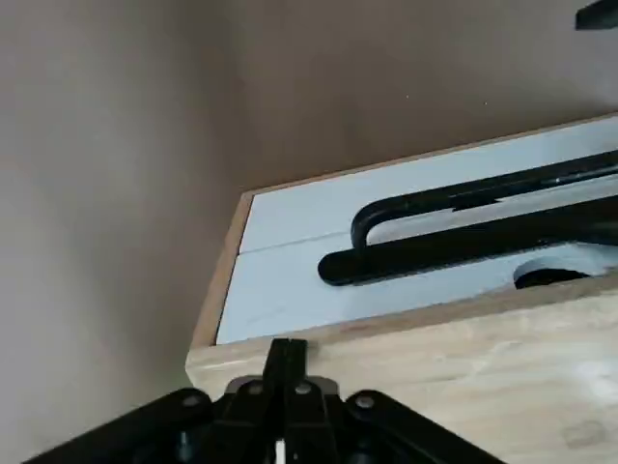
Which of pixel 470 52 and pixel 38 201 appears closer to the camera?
pixel 470 52

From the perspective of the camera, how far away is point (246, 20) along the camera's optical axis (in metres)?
0.279

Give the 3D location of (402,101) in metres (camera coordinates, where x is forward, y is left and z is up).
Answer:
(0.309, -0.076, 0.113)

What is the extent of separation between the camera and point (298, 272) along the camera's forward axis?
0.213 metres

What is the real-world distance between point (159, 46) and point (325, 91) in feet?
0.435

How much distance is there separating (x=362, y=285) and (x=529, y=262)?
0.268ft

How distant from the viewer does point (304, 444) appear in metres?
0.078

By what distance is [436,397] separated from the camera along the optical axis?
18.0cm

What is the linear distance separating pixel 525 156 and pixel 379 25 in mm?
148

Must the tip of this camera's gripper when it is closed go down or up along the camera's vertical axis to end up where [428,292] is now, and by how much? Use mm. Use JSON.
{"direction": "up", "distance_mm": 24}

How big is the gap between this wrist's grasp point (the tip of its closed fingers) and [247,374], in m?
0.026

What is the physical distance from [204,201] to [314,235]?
0.148m

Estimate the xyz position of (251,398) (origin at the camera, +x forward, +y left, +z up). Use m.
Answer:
(0.104, 0.017, -0.045)

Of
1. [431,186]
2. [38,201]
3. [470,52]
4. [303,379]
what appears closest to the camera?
[303,379]

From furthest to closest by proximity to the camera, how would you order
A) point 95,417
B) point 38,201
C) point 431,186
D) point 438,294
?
1. point 95,417
2. point 38,201
3. point 431,186
4. point 438,294

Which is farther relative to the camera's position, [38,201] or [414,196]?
[38,201]

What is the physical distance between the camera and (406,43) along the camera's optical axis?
11.35 inches

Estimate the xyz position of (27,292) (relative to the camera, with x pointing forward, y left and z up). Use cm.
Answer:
(39.1, 29.8, -5.8)

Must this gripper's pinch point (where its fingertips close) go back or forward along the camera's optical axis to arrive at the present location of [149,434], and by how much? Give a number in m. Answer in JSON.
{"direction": "back", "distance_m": 0.066}

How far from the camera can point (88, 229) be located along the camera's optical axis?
358 mm

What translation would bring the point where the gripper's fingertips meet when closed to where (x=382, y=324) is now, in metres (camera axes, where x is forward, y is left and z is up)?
(0.009, -0.040, 0.012)

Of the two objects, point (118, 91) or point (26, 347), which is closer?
point (118, 91)

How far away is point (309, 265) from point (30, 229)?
0.303 m

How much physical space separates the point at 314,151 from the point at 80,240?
0.243m

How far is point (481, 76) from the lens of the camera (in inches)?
11.85

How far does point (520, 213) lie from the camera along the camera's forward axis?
0.208 meters

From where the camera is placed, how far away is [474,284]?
176mm
